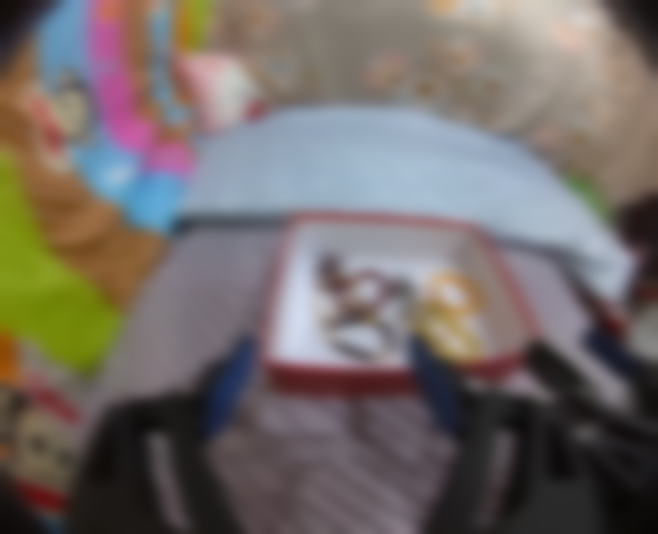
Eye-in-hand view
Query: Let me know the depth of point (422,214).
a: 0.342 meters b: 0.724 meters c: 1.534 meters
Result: a
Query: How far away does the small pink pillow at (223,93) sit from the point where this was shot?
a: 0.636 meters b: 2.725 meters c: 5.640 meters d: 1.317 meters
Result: a
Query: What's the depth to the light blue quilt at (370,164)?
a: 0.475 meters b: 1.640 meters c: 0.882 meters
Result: a
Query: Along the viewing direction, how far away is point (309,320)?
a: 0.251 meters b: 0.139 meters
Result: a
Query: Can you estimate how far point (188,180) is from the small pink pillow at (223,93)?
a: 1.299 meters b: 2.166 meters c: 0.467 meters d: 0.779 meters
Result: c
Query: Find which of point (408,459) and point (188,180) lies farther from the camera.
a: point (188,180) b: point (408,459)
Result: a
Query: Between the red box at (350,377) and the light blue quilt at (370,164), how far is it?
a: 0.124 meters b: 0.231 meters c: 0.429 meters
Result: c
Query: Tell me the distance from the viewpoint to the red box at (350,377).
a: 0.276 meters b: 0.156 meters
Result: b
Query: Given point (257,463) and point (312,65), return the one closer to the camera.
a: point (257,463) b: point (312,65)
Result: a
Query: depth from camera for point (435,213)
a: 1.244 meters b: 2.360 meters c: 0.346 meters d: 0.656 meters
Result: c
